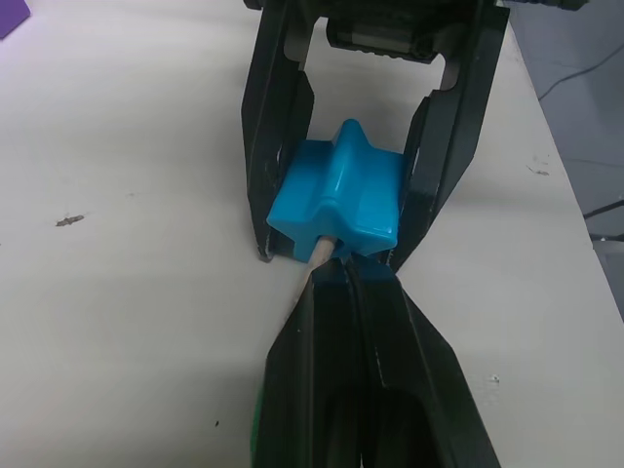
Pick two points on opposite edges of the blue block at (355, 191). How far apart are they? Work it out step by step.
Actual size ≈ 3.0 cm
Endpoints: (282, 187), (398, 194)
Size in pixels = sqrt((398 - 282)^2 + (194 - 187)^2) = 116 px
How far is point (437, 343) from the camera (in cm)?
6.6
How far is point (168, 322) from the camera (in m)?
0.101
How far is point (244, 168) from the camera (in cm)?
12.8
